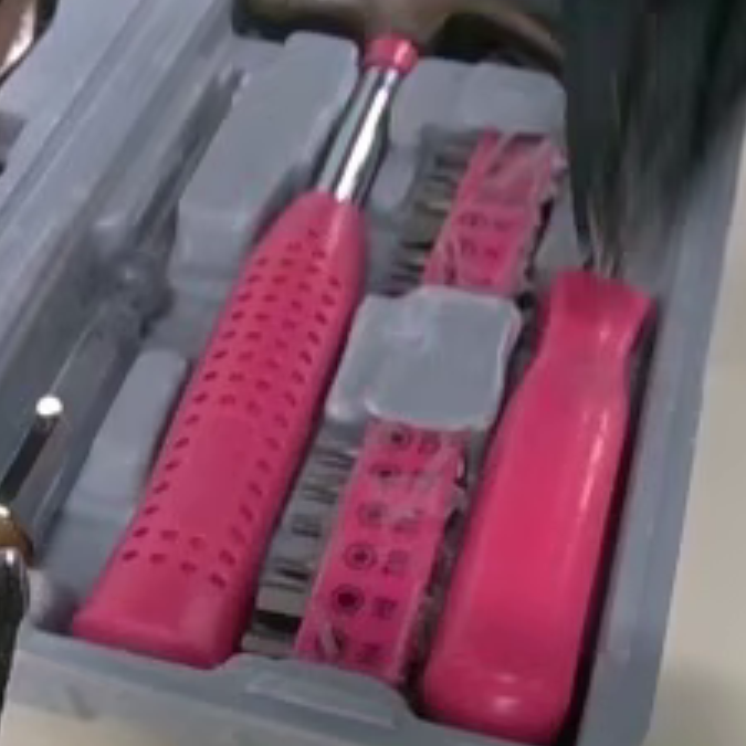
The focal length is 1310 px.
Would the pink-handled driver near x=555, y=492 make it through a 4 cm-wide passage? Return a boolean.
True
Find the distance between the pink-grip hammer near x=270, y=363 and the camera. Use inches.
Roughly 8.5 in.
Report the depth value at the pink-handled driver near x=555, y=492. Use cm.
Roughly 20.3 cm.
